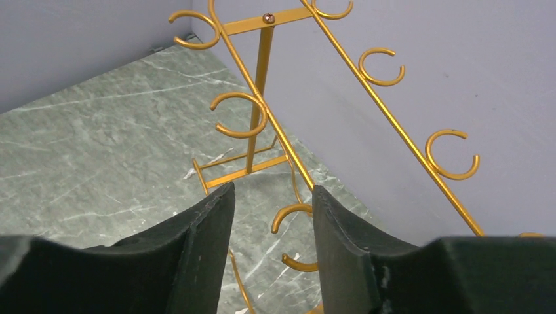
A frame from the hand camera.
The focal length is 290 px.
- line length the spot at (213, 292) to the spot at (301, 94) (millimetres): 439
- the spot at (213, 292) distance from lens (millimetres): 107
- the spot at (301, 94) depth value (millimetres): 511
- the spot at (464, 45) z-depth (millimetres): 290
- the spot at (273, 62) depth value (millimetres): 523
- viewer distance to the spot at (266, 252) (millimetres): 459
